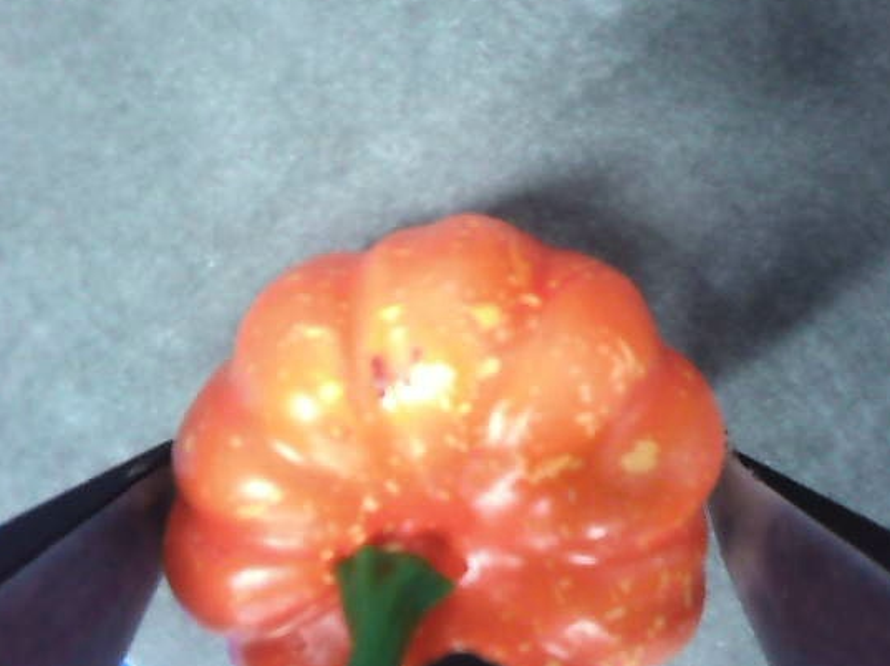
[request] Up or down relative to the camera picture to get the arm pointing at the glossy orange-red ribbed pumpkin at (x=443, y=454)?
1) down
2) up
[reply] 2
